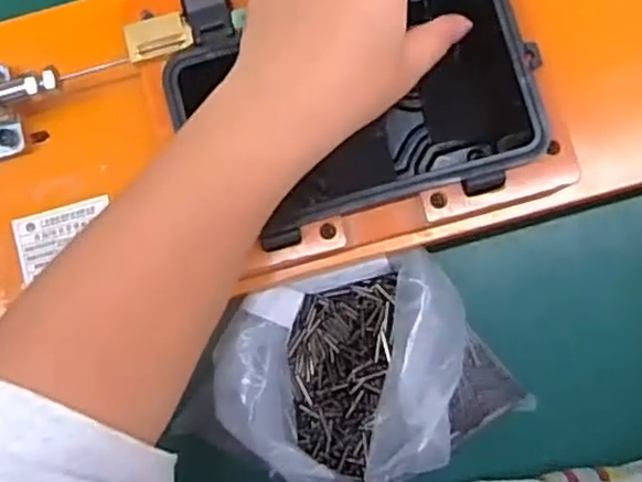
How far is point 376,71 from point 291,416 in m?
0.208

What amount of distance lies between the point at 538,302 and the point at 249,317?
18.4cm

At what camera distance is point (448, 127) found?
41.5cm

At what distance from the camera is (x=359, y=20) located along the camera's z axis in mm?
297

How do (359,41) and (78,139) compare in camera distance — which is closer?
(359,41)

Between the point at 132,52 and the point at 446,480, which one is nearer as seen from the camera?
the point at 132,52

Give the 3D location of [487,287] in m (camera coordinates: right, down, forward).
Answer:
(0.105, 0.029, 0.459)

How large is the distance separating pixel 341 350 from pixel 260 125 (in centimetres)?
17.5

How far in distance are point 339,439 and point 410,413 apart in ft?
0.160

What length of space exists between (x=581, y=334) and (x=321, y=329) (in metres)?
0.163

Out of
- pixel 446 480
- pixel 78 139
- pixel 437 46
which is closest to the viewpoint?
pixel 437 46

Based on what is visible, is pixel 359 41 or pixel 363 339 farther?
pixel 363 339

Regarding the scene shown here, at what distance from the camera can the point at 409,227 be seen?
0.360 m

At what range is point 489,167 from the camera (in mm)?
343

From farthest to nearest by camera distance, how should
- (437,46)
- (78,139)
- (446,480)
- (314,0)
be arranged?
(446,480) > (78,139) > (437,46) > (314,0)

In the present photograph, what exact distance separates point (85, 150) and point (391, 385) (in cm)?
21.1

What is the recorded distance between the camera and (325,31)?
294mm

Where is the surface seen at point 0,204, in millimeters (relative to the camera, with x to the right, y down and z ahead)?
(-172, -20, 382)

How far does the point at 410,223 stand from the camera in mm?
361

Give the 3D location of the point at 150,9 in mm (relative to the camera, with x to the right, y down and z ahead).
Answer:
(-88, -119, 363)

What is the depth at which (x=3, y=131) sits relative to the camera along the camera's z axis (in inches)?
14.51

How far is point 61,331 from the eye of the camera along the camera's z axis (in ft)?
0.911

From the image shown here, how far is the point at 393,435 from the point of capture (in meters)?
0.399
